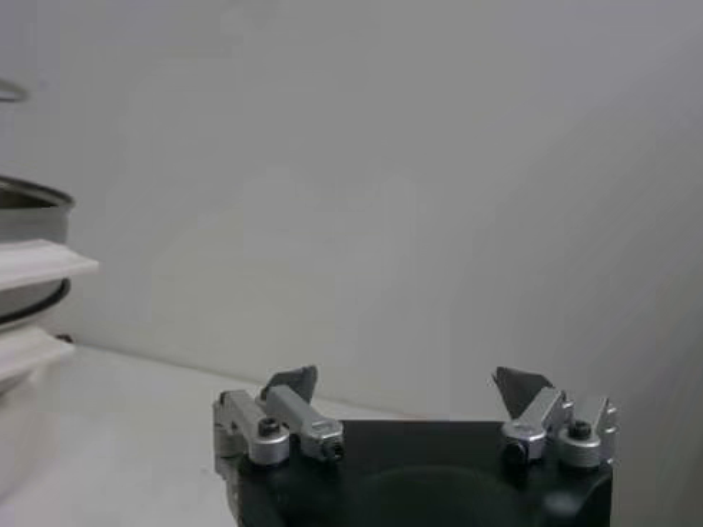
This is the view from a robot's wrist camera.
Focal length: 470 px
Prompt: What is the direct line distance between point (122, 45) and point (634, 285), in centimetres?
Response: That's roughly 68.8 cm.

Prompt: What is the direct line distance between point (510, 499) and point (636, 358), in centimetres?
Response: That's roughly 52.0 cm.

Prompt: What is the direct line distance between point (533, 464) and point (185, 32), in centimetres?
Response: That's roughly 61.3 cm.

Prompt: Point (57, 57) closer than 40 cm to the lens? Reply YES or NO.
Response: NO

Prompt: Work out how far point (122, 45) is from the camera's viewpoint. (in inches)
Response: Its depth is about 23.5 in.

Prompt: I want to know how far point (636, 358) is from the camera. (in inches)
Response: Depth: 21.4 in.

